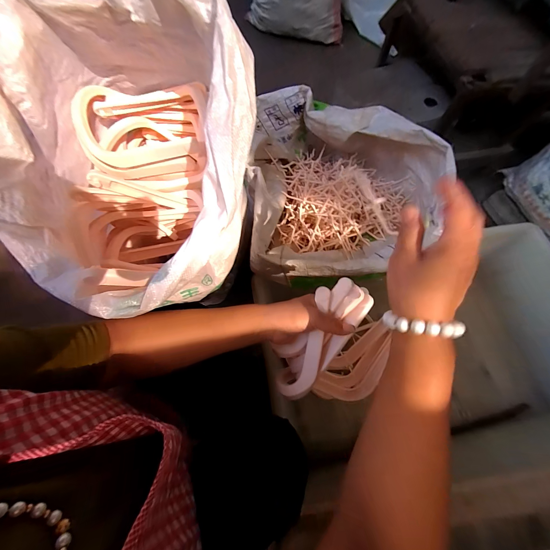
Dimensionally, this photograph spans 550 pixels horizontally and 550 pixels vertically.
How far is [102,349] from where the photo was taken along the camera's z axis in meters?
0.295

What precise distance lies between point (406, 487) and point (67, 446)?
0.880 ft

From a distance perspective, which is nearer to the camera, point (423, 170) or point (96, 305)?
point (96, 305)

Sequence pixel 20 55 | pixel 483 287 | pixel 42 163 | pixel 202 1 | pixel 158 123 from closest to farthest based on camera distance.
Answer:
pixel 202 1
pixel 20 55
pixel 42 163
pixel 158 123
pixel 483 287

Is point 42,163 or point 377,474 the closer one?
point 377,474

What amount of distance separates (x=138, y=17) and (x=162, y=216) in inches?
9.90

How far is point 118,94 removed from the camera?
0.421 metres

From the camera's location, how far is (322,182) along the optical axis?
2.450 feet

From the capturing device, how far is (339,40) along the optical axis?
143.4 cm

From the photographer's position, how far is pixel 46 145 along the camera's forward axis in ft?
1.144

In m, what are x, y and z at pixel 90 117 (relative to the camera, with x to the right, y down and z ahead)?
(-0.315, -0.269, 0.410)

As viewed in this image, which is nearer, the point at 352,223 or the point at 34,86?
the point at 34,86

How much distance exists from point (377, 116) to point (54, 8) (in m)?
0.724

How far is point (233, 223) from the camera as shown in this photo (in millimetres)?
335

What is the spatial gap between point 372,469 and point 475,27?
4.102 ft

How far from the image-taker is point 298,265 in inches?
21.12

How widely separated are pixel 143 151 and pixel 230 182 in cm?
19.8

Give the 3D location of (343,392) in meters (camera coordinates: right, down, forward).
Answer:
(0.132, 0.227, 0.463)

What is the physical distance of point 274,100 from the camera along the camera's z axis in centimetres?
80.8

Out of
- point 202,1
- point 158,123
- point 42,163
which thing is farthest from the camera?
point 158,123

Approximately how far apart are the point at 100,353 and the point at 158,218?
24.6cm

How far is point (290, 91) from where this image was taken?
0.775 metres

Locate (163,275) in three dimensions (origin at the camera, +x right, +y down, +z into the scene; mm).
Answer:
(-124, 0, 266)
